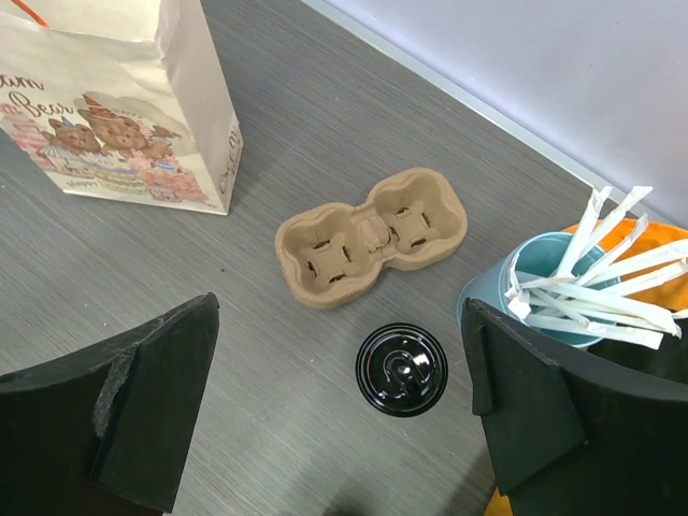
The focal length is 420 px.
Operator: I'm trying to figure out if the spot at (159, 70) or the cardboard carrier at (371, 238) is closer to the camera. Which? Return JSON.
Robot: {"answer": "spot at (159, 70)"}
Operator: Checking: how far is the spot at (333, 428) from my camera right now in inches? Return JSON.
Robot: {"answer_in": 18.7}
Operator: How much distance lies between the spot at (159, 70) and the cardboard carrier at (371, 238), point to point in inches? Return JSON.
Robot: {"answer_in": 10.0}
Operator: Need to know the nearer one: the spot at (628, 428) or the spot at (36, 249). Return JSON.
Robot: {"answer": "spot at (628, 428)"}
Operator: Give the depth of the spot at (234, 77) relative to the camera. Answer in inches. Return JSON.
Robot: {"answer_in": 23.7}
Operator: Distance to the spot at (649, 23) exceeds distance to the spot at (187, 96) by how much in inches? Return JSON.
Robot: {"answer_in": 2.5}
